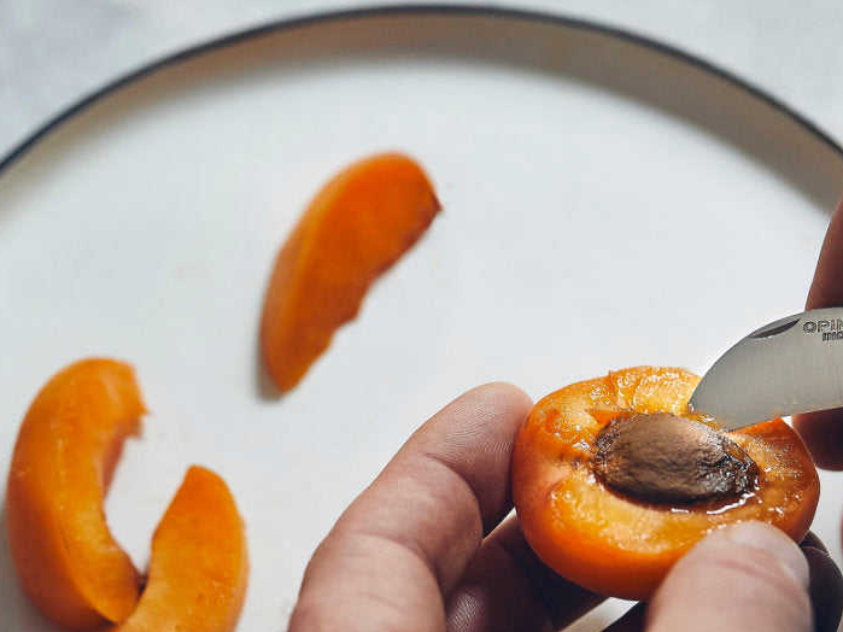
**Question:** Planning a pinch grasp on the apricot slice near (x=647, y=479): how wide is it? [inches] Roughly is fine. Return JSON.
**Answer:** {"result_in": 2}

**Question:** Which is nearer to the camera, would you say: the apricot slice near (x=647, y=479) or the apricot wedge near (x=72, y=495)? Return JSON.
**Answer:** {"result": "apricot slice"}

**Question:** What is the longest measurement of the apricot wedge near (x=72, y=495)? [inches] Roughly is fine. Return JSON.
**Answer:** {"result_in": 2}

